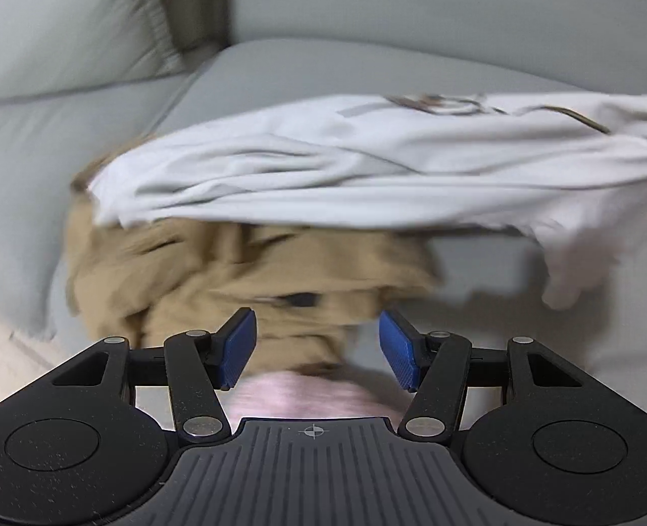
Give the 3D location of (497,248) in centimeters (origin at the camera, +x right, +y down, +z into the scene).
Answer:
(16.6, -1.1, 33.4)

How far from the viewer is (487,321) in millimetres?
296

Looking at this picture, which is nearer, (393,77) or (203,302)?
(203,302)

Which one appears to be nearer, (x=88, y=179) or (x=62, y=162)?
(x=88, y=179)

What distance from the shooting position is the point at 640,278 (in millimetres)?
298

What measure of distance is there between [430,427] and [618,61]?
73.3cm

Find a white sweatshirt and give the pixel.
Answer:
[361, 165]

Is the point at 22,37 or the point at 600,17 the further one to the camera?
the point at 22,37

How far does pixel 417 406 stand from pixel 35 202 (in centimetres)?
59.6

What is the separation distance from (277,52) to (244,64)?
0.061 meters

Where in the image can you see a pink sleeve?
(310, 398)

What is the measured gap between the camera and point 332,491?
0.163ft

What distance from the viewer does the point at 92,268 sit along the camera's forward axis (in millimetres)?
307

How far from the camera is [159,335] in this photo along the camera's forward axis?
0.909 ft

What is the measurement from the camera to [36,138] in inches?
20.44

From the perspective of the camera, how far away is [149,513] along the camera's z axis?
41mm

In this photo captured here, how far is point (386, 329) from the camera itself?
13.2cm

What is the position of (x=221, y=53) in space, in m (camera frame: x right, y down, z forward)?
(-0.189, -0.385, 0.604)

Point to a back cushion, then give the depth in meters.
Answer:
(53,13), 0.425 meters

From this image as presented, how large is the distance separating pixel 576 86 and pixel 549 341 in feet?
1.619
